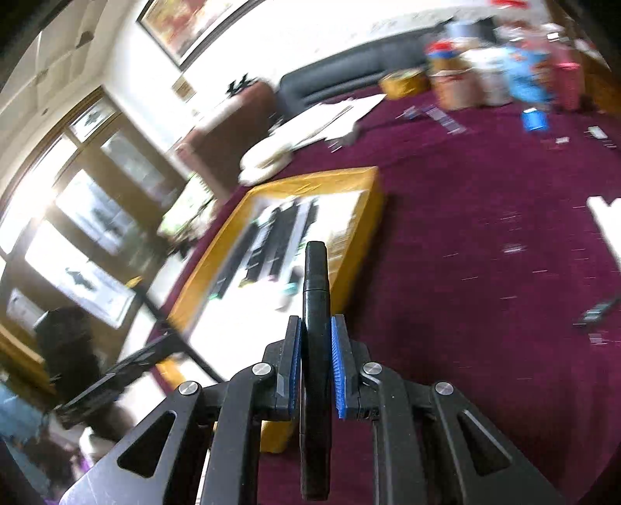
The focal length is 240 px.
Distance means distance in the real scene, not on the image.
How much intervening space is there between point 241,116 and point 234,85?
42.1cm

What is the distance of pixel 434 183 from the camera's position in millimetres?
248

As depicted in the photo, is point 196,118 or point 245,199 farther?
point 196,118

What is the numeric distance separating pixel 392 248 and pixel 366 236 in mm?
29

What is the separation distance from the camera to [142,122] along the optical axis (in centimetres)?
218.0

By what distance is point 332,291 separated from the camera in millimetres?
196

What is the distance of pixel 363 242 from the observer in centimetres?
23.3

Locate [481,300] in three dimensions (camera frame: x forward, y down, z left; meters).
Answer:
(0.156, 0.030, -0.136)

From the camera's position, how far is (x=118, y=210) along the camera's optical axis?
82.62 inches

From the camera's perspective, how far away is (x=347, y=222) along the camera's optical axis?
277mm

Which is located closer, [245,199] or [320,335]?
[320,335]

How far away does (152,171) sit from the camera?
7.907 feet

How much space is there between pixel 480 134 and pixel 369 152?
0.187 m

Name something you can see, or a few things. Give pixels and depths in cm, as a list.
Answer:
- black pen (315, 311): 12.4 cm
- tray (373, 202): 24.7 cm

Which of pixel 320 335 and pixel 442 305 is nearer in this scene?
pixel 320 335

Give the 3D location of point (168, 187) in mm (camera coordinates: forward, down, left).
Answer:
(2632, -1009, 1900)

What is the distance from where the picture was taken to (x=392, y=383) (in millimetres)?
69

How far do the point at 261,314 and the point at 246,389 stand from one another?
0.200 m
